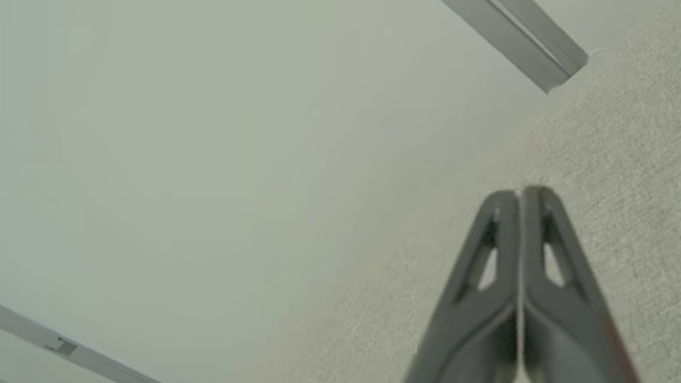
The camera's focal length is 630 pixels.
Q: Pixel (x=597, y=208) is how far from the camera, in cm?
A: 31.2 centimetres
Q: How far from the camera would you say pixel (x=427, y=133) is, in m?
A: 0.858 metres
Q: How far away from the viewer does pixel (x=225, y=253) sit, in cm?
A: 109.0 centimetres
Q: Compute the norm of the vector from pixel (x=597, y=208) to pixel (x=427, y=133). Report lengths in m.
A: 0.553 metres
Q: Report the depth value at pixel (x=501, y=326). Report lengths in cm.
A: 7.7 centimetres
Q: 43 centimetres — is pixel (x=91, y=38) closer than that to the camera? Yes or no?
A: No
